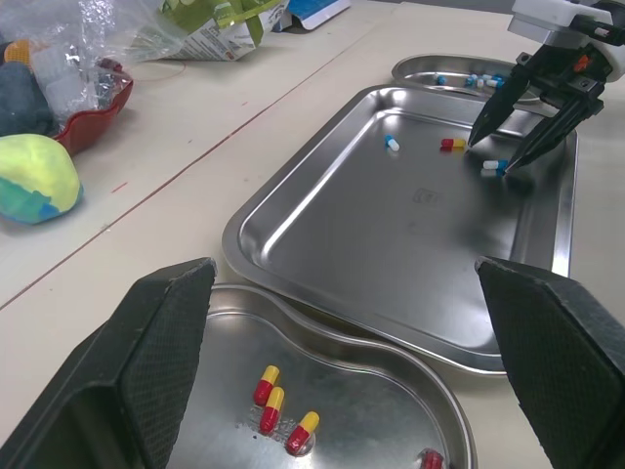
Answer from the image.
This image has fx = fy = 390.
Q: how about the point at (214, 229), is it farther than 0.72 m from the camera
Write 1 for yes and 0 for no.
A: 0
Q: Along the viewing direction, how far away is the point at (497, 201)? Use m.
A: 0.306 m.
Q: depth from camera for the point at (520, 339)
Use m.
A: 0.080 m.
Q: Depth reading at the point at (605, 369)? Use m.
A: 0.058 m.
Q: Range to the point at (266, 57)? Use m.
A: 0.553 m.
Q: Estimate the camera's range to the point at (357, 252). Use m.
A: 0.273 m.
